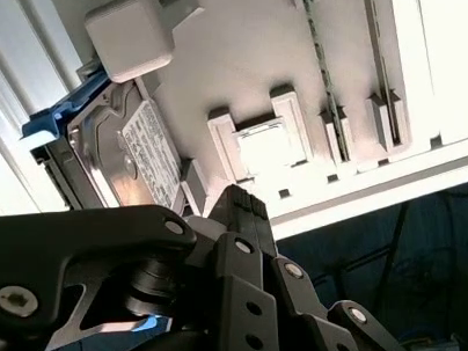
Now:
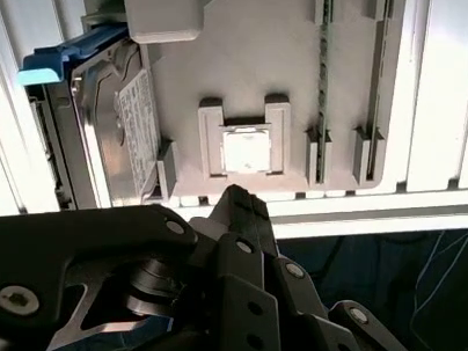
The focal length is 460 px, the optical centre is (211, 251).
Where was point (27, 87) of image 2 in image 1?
[31, 151]
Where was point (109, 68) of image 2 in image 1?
[105, 112]
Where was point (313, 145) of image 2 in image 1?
[329, 126]
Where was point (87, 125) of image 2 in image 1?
[94, 171]
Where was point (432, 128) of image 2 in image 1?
[452, 73]
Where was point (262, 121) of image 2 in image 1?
[272, 116]
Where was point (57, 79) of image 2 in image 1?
[54, 137]
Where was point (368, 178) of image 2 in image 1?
[396, 143]
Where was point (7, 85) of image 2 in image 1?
hidden
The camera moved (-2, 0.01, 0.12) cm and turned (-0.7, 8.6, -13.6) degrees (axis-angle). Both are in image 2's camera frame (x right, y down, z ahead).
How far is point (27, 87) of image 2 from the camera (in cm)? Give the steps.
Same point in image 1: (31, 151)
Lens distortion: small
Without the rotation = (31, 151) rotated by (0.7, -8.6, 13.6) degrees = (-22, 87)
Shift in x = -22 - 27 = -49 px
Pixels from centre = -22 - 211 = -233 px
Depth = (focal length * move right - pixels from centre * move ahead) / shift = (460 * (-2) - (-233) * 0.12) / (-49) = (-920 - (-27.96)) / (-49) = -892.04 / (-49) = 18.2 cm
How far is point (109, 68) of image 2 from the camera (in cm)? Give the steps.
Same point in image 1: (105, 112)
Lens distortion: small
Without the rotation = (105, 112) rotated by (0.7, -8.6, 13.6) degrees = (68, 69)
Shift in x = 68 - 109 = -41 px
Pixels from centre = 68 - 211 = -143 px
Depth = (focal length * move right - pixels from centre * move ahead) / shift = (460 * (-2) - (-143) * 0.12) / (-41) = (-920 - (-17.16)) / (-41) = -902.84 / (-41) = 22.0 cm
